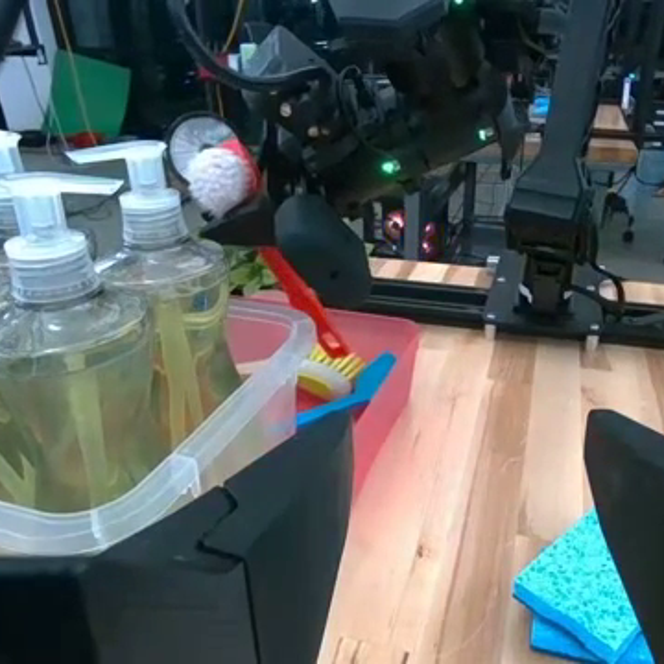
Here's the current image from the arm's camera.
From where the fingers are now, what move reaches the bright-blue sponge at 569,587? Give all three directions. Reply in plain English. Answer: Roughly 70 millimeters right, 179 millimeters down and 158 millimeters forward.
